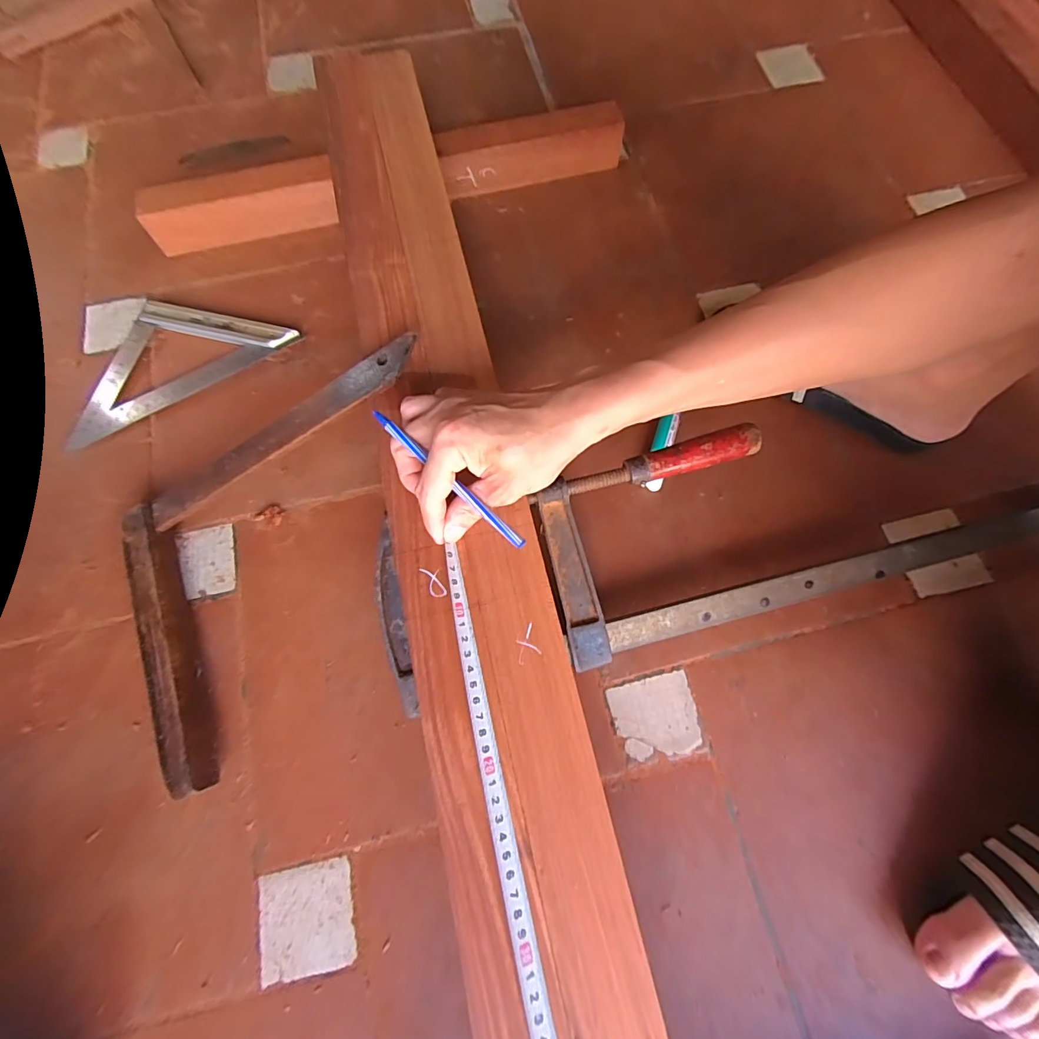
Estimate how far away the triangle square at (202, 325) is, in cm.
50.8
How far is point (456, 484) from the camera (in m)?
0.316
